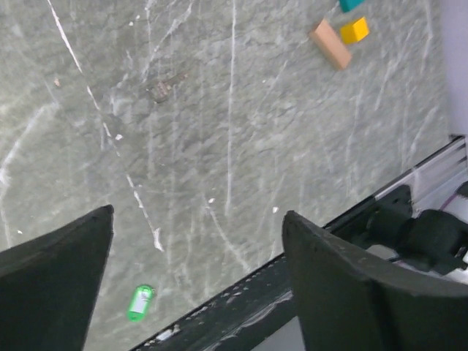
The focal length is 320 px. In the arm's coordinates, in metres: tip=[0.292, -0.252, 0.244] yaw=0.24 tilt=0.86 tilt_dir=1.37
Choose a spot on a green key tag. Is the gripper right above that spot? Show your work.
Green key tag: pixel (145, 292)
Spot straight below the gripper: (113, 167)
Gap right in the picture ≈ 0.034 m
Gap up in the picture ≈ -0.159 m
Picture right, in the arm's axes = (cos(yaw), sin(yaw)) = (cos(0.24), sin(0.24)) = (0.971, 0.238)
Picture up, in the arm's axes = (-sin(yaw), cos(yaw)) = (-0.238, 0.971)
Move = gap right * picture right + gap up * picture up = 0.034 * (0.971, 0.238) + (-0.159) * (-0.238, 0.971) = (0.071, -0.146) m
Goal = tip + move = (0.292, -0.252) + (0.071, -0.146) = (0.363, -0.398) m
Length of the move = sqrt(0.071^2 + (-0.146)^2) = 0.162 m
Lined up (within 0.02 m)? 0.162 >= 0.02, so no
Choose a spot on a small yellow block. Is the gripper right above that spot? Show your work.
Small yellow block: pixel (353, 32)
Spot straight below the gripper: (113, 167)
Gap right in the picture ≈ 0.325 m
Gap up in the picture ≈ 0.184 m
Picture right, in the arm's axes = (cos(yaw), sin(yaw)) = (cos(0.24), sin(0.24)) = (0.971, 0.238)
Picture up, in the arm's axes = (-sin(yaw), cos(yaw)) = (-0.238, 0.971)
Move = gap right * picture right + gap up * picture up = 0.325 * (0.971, 0.238) + 0.184 * (-0.238, 0.971) = (0.272, 0.256) m
Goal = tip + move = (0.292, -0.252) + (0.272, 0.256) = (0.564, 0.004) m
Length of the move = sqrt(0.272^2 + 0.256^2) = 0.374 m
Lined up (within 0.02 m)? 0.374 >= 0.02, so no
